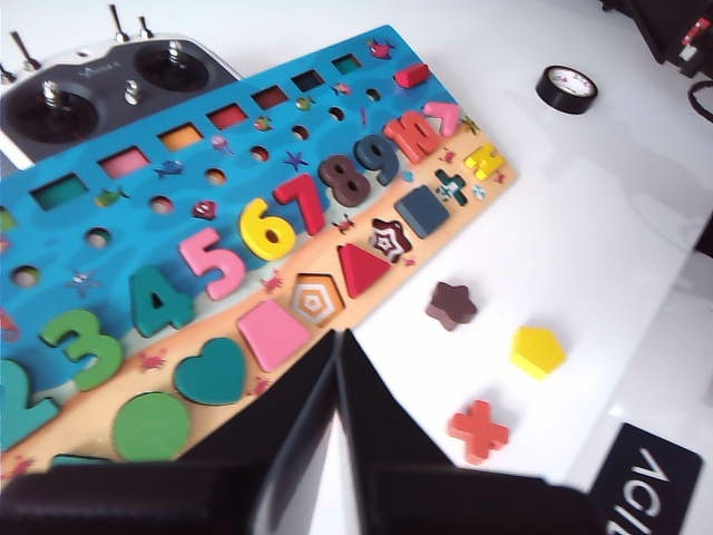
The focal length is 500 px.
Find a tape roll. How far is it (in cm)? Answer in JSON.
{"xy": [565, 88], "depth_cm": 61.2}
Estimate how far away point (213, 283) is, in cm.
30.5
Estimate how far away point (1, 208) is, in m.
0.283
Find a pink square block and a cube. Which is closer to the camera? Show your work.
Pink square block: at (273, 333), depth ≈ 30.8 cm
Cube: at (422, 210), depth ≈ 40.5 cm
Comparison: 30.8 < 40.5
Closer to the camera: pink square block
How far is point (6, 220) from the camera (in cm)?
28.1
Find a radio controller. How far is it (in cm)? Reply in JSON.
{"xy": [101, 84], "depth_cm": 36.5}
